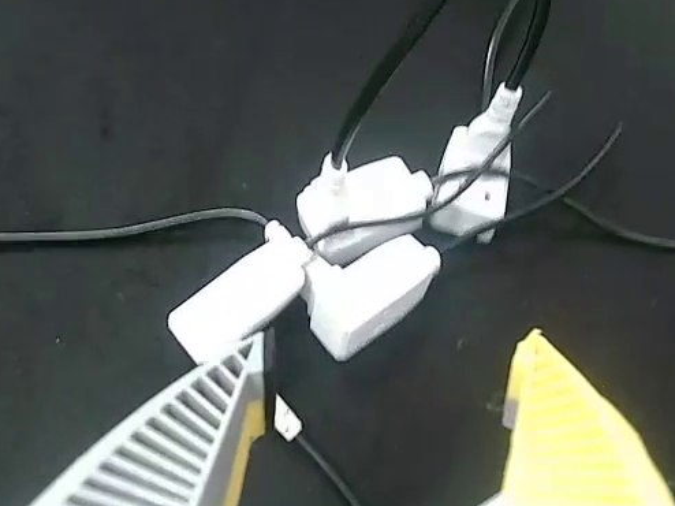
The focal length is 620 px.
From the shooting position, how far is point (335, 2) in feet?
1.114

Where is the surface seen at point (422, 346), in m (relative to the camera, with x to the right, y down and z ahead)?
(0.034, 0.037, 0.249)

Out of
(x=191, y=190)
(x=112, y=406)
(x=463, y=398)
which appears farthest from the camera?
(x=191, y=190)

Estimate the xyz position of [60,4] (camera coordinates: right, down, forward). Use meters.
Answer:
(-0.138, -0.124, 0.304)

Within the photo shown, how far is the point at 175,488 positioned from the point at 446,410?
0.549ft

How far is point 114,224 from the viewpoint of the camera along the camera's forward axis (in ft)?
0.821

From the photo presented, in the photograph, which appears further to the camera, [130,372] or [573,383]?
[130,372]

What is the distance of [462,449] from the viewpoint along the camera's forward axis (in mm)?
233

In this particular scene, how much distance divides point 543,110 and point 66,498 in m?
0.302

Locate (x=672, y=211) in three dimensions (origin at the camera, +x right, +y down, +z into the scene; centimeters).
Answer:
(16.0, -2.0, 30.8)

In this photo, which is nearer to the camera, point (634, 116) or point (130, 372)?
point (130, 372)

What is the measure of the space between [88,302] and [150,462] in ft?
0.520

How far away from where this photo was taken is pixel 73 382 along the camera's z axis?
217 mm

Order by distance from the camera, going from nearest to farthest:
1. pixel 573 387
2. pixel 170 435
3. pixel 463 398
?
pixel 170 435 < pixel 573 387 < pixel 463 398

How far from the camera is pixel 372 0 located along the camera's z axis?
0.346 m

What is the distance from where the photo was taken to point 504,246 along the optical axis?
0.918 ft

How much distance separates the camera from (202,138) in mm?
279

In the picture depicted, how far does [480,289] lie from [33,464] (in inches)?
7.16

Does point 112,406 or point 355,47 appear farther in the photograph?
point 355,47

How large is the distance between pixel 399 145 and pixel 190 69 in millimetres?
108

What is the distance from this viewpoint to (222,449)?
0.311 ft

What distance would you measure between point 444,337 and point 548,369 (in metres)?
0.127

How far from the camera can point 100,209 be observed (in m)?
0.252
